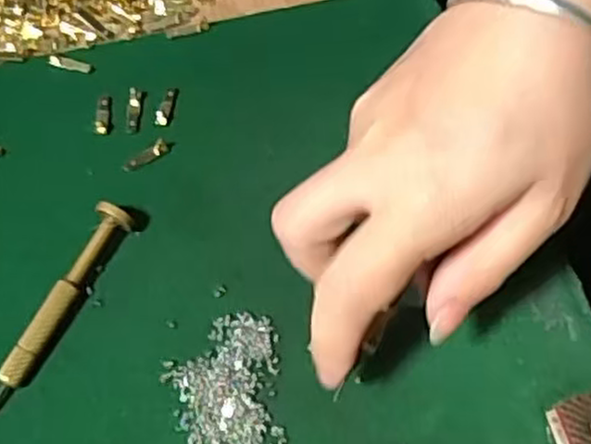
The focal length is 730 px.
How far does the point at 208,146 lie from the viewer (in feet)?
1.004

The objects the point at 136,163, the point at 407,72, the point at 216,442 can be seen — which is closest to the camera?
the point at 407,72

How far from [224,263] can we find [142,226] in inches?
1.45

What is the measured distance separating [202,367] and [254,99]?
0.121 meters

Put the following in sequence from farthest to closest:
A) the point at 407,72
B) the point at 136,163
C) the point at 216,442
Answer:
1. the point at 136,163
2. the point at 216,442
3. the point at 407,72

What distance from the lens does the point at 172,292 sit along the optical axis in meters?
0.277

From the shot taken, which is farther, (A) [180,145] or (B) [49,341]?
(A) [180,145]

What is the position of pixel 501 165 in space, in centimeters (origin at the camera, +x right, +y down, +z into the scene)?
(5.6, -1.5, 19.9)

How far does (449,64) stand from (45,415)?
180mm

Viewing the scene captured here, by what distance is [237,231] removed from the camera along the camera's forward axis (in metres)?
0.288

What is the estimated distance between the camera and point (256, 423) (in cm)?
25.7

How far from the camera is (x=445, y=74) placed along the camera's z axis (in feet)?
0.677

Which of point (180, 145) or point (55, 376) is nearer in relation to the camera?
point (55, 376)

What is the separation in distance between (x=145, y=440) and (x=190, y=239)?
0.254 ft

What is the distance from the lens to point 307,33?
13.25 inches

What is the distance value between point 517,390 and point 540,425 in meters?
0.014

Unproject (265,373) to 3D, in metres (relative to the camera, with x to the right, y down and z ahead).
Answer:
(-0.011, 0.055, 0.265)

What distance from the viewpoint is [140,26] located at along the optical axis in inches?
13.05

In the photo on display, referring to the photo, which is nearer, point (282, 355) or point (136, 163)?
point (282, 355)

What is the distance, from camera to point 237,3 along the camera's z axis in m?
0.342

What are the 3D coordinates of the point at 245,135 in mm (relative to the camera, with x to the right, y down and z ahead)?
(-22, -37, 311)

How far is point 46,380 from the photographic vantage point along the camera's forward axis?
0.261 m

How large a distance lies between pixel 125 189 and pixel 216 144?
0.139ft
